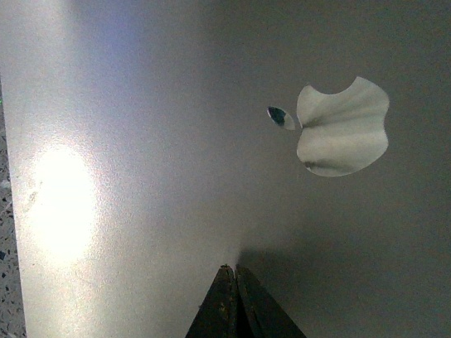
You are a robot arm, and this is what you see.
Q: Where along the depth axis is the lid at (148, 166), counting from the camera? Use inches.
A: 4.2 in
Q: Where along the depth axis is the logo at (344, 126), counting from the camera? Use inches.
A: 4.1 in
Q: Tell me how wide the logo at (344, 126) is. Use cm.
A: 2.7 cm
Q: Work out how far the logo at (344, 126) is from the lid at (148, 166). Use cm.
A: 6.4 cm
